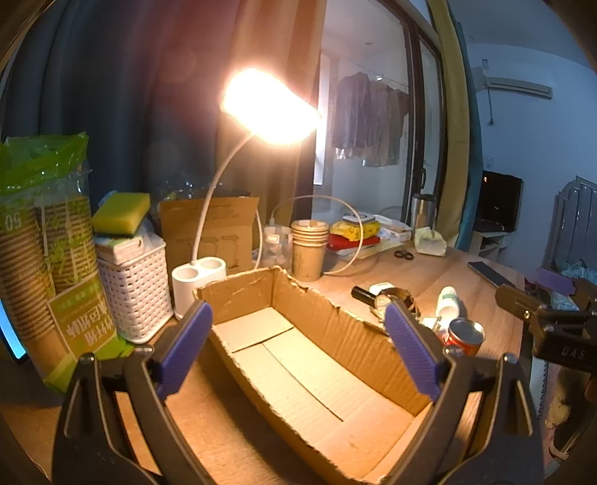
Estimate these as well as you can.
the spot at pixel column 293, row 374 or the spot at pixel column 439, row 291 nearer to camera
Tell me briefly.
The spot at pixel column 293, row 374.

Quick one: depth of the spot at pixel column 346, row 237? Answer in a sentence.
Its depth is about 60.4 cm.

The spot at pixel column 154, row 272 from the spot at pixel column 439, row 291, distance? Answer in a sentence.
It comes to 52.1 cm.

How much deeper does the spot at pixel column 173, row 131 sit in the image than the spot at pixel column 179, row 347? Answer in a sentence.
The spot at pixel column 173, row 131 sits 26.9 cm further back.

How far off is the spot at pixel column 361, row 198 from whoever took this picture? Tell me briefly.
Estimated at 261.6 cm.

Estimate the camera's range to the spot at pixel column 154, row 272. Answer in a sentence.
It's about 25.9 cm away.

